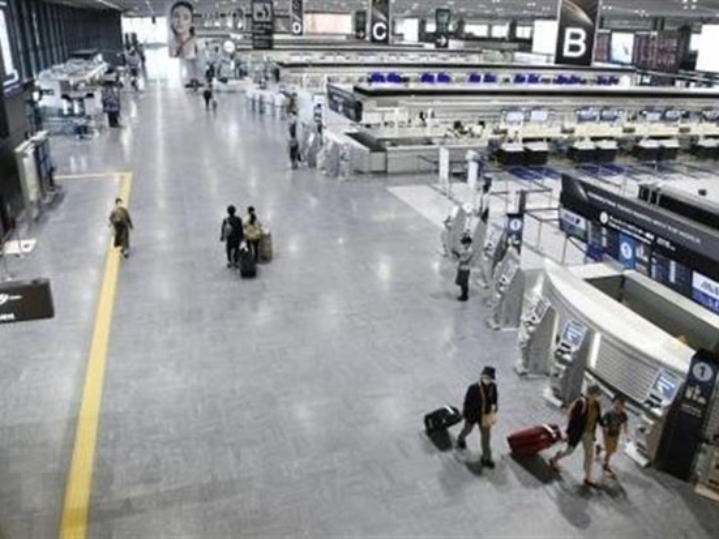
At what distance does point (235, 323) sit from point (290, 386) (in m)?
2.20

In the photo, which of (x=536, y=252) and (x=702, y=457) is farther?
(x=536, y=252)

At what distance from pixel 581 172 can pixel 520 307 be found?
12.9 metres

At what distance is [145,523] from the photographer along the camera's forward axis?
624 cm

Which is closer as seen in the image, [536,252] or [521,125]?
[536,252]

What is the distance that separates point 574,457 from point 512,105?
16.3 metres

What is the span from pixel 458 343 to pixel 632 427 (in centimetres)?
274

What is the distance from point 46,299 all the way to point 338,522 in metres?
3.49

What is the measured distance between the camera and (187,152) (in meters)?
23.2

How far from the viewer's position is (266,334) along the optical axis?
995 centimetres

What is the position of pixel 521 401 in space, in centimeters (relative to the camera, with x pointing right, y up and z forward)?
(206, -168, 835)

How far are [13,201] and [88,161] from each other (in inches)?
283

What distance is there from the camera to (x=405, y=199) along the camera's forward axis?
57.1ft

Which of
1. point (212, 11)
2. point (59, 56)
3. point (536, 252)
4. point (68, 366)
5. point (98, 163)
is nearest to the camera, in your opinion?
point (68, 366)

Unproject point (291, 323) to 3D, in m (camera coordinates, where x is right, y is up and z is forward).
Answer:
(-1.06, -0.84, 10.34)

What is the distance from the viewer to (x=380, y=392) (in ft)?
27.6

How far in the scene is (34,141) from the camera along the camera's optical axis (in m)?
16.3

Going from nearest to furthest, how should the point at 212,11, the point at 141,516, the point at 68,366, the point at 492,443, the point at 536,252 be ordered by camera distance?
the point at 141,516 < the point at 492,443 < the point at 68,366 < the point at 536,252 < the point at 212,11

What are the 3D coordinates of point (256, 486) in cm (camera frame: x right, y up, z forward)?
(-105, -220, 672)

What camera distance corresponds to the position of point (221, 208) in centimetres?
1648

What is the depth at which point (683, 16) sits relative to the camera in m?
36.6

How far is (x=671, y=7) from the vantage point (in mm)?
28827
